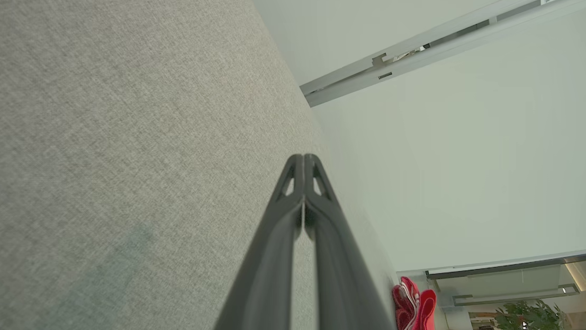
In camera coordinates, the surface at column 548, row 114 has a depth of 631 millimeters.
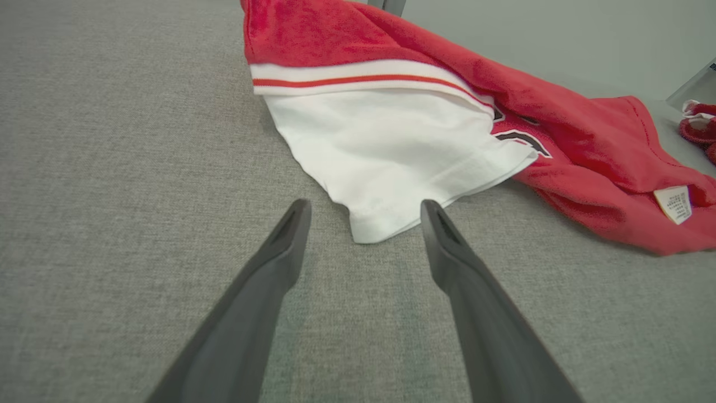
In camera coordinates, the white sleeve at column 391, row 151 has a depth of 162 millimeters.
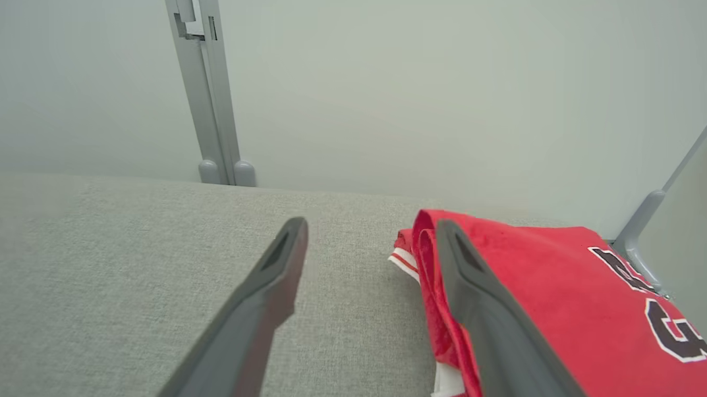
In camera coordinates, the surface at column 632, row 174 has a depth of 697 millimeters.
